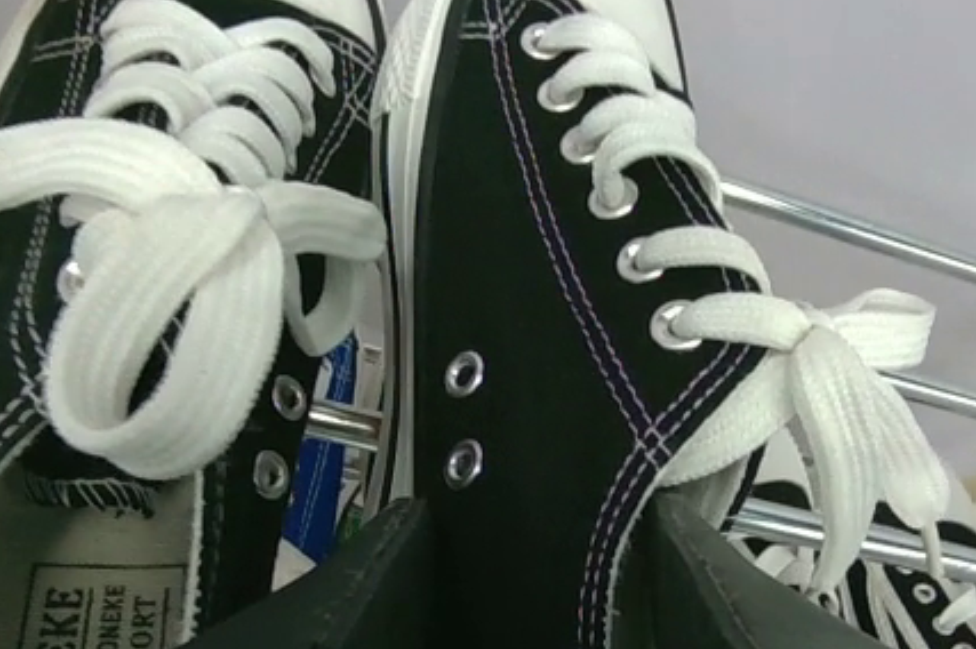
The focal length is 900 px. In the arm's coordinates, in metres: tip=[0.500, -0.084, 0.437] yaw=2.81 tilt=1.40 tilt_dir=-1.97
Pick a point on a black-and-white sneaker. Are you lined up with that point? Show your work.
Black-and-white sneaker: pixel (110, 449)
Going straight down, the gripper lands at: (536, 518)
Error right in the image: about -0.062 m
Error up in the image: about -0.015 m (measured parallel to the ground, though from here the point appears above the landing spot)
Image right, in the arm's axes = (cos(yaw), sin(yaw)) = (cos(2.81), sin(2.81)) = (-0.946, 0.326)
Image up, in the arm's axes = (-sin(yaw), cos(yaw)) = (-0.326, -0.946)
Move = error right * image right + error up * image up = -0.062 * (-0.946, 0.326) + (-0.015) * (-0.326, -0.946) = (0.064, -0.006) m
Goal = tip + move = (0.500, -0.084) + (0.064, -0.006) = (0.564, -0.090) m
Length of the move = sqrt(0.064^2 + (-0.006)^2) = 0.064 m
Lined up (within 0.02 m)? 0.064 >= 0.02, so no
